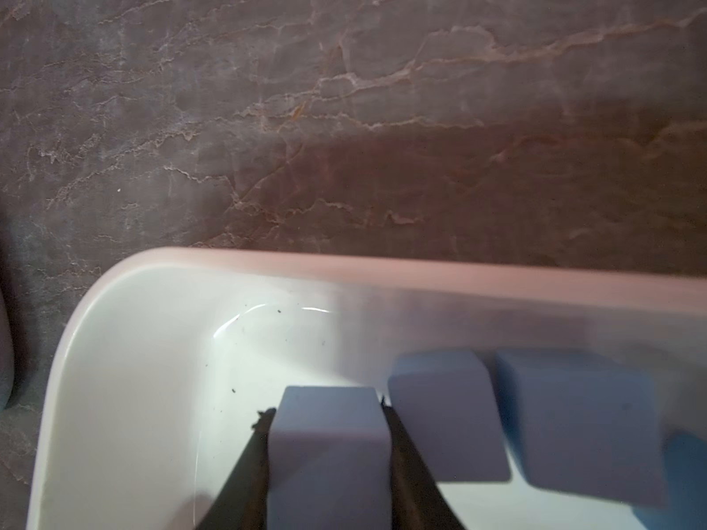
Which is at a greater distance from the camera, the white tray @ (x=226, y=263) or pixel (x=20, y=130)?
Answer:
Pixel (x=20, y=130)
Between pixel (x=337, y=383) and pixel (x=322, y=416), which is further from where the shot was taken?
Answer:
Pixel (x=337, y=383)
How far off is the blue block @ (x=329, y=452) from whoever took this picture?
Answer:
7.3cm
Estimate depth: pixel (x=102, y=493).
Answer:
10.3cm
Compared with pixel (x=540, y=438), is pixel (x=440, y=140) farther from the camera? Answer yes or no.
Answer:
Yes
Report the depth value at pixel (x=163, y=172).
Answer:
16.7cm
